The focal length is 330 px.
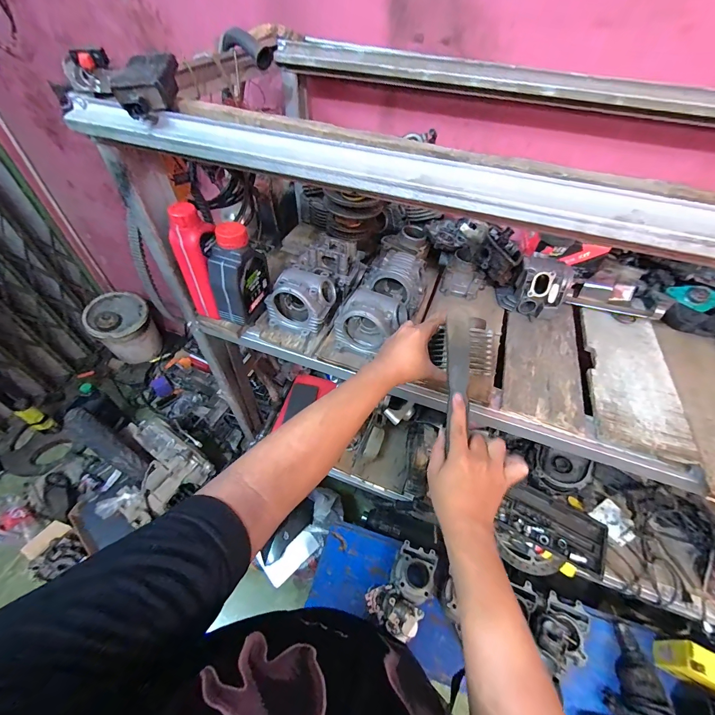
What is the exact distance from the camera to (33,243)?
146.7 centimetres

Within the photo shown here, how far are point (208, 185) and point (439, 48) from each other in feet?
2.771

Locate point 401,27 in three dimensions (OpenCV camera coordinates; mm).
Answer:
(96, -716, 721)

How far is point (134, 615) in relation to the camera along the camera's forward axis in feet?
0.797

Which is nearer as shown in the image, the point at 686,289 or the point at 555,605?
the point at 686,289

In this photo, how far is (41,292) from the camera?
1.569 metres

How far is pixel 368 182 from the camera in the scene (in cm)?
35.5

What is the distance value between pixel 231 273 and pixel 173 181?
0.182 m

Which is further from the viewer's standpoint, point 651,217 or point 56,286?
point 56,286

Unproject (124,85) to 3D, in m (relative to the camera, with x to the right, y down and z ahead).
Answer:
(-0.258, -0.302, 0.367)

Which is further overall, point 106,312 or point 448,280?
point 106,312

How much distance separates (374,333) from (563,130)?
65.3cm

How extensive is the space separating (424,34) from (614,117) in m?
0.440

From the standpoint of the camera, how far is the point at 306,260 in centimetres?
76.4

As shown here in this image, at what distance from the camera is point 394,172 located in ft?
1.131

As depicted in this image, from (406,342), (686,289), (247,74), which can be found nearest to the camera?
(406,342)

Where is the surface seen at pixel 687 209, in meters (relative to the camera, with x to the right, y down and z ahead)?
(0.289, -0.129, 0.290)

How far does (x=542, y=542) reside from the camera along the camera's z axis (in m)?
0.945

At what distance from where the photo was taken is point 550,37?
68.0 centimetres

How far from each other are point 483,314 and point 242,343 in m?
0.554

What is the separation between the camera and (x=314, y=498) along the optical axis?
4.260ft

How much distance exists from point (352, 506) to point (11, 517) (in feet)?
4.552

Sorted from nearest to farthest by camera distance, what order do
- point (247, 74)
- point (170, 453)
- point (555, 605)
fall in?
point (247, 74) < point (555, 605) < point (170, 453)
